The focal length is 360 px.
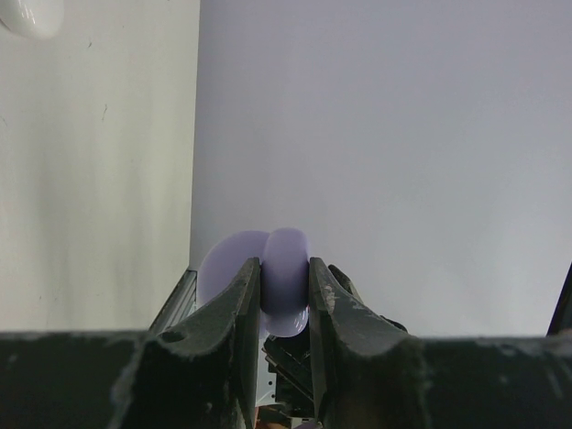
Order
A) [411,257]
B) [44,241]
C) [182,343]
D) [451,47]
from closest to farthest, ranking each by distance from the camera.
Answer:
[182,343]
[44,241]
[451,47]
[411,257]

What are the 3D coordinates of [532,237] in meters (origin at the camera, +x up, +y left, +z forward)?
(-0.055, -0.583, 0.831)

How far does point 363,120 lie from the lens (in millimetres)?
756

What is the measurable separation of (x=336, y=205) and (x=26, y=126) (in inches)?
25.20

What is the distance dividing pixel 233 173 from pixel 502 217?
2.054 feet

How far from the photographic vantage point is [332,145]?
76.9cm

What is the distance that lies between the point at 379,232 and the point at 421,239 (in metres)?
0.10

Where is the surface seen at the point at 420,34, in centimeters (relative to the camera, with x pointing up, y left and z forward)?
(36.3, -27.1, 71.2)

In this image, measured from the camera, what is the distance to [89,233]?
0.33m

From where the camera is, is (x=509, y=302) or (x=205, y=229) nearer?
(x=205, y=229)

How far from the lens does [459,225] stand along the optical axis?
0.82 meters

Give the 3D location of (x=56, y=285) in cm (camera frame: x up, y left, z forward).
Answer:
(-5.6, 18.1, 28.1)

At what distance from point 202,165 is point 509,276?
0.77 meters

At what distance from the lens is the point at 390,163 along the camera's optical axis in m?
0.78

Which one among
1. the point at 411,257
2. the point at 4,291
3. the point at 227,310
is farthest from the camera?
the point at 411,257

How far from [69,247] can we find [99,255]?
0.06 meters

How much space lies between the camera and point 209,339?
69 millimetres

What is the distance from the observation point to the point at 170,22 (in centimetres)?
48.7

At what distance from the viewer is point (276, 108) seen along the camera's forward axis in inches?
29.48

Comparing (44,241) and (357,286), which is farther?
(357,286)

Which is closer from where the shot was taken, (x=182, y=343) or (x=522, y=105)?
(x=182, y=343)

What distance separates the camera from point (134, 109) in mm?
398

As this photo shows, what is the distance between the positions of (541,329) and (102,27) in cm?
110.3
